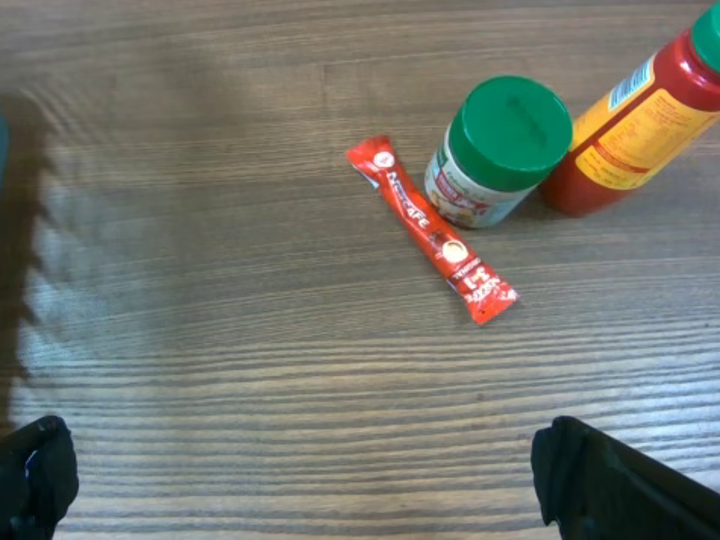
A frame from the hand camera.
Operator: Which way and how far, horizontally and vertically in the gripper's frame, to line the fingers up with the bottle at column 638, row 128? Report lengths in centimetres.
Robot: 18.7 cm right; 2.2 cm up
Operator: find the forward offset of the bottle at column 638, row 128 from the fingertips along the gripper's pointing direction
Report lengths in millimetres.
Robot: 215 mm
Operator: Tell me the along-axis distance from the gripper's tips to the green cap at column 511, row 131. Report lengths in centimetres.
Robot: 21.6 cm
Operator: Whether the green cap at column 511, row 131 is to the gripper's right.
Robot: yes
